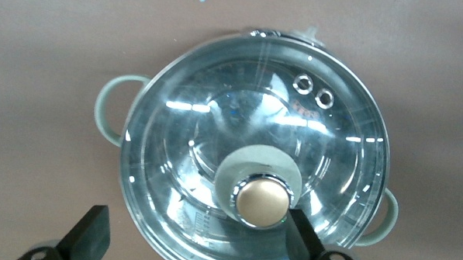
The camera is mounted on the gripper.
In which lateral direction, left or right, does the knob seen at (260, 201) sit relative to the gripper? right
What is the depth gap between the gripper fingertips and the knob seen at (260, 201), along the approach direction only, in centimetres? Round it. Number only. 5
